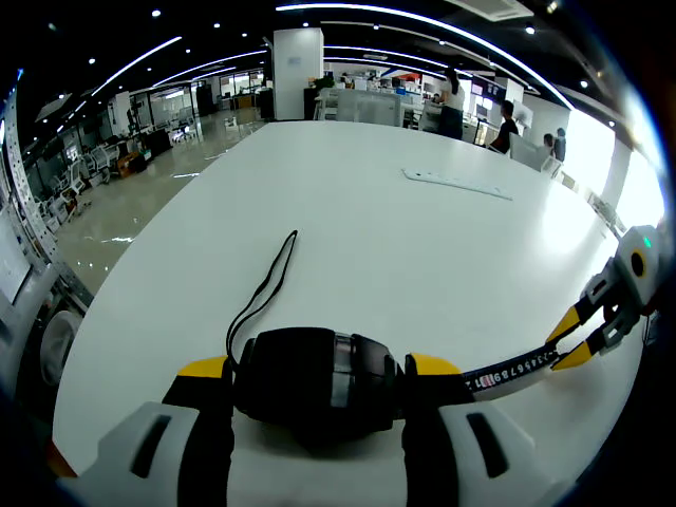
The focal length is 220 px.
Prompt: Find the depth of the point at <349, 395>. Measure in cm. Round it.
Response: It's about 7 cm away.

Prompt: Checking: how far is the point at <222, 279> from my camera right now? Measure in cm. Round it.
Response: Depth: 21 cm.

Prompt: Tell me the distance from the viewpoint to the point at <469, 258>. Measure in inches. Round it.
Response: It's 10 in away.

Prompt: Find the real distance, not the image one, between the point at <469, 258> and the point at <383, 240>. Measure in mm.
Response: ~117 mm

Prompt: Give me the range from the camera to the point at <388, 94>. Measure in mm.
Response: Close to 1261 mm.

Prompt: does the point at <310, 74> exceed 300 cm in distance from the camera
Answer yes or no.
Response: yes

